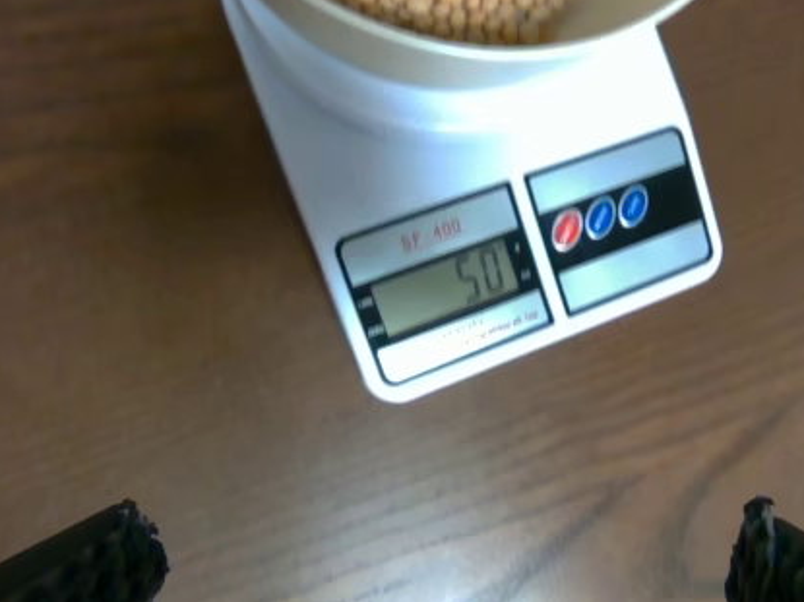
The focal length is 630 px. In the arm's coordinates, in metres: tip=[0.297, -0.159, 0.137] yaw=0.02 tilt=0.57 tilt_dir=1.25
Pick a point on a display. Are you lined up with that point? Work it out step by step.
Display: at (465, 279)
Where the gripper would land: (368, 447)
Error right in the image ≈ 0.032 m
Error up in the image ≈ 0.061 m
Image right, in the arm's axes = (cos(yaw), sin(yaw)) = (cos(0.02), sin(0.02)) = (1.000, 0.020)
Image up, in the arm's axes = (-sin(yaw), cos(yaw)) = (-0.020, 1.000)
Move = error right * image right + error up * image up = 0.032 * (1.000, 0.020) + 0.061 * (-0.020, 1.000) = (0.031, 0.062) m
New position = tip + move = (0.297, -0.159) + (0.031, 0.062) = (0.328, -0.097) m
Distance to move = sqrt(0.031^2 + 0.062^2) = 0.069 m
Lined up (within 0.02 m)? 0.069 >= 0.02, so no
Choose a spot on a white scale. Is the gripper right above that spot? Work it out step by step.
White scale: at (504, 202)
Where the gripper would land: (368, 447)
Error right in the image ≈ 0.046 m
Error up in the image ≈ 0.090 m
Image right, in the arm's axes = (cos(yaw), sin(yaw)) = (cos(0.02), sin(0.02)) = (1.000, 0.020)
Image up, in the arm's axes = (-sin(yaw), cos(yaw)) = (-0.020, 1.000)
Move = error right * image right + error up * image up = 0.046 * (1.000, 0.020) + 0.090 * (-0.020, 1.000) = (0.044, 0.091) m
New position = tip + move = (0.297, -0.159) + (0.044, 0.091) = (0.341, -0.068) m
Distance to move = sqrt(0.044^2 + 0.091^2) = 0.101 m
Lined up (within 0.02 m)? 0.101 >= 0.02, so no
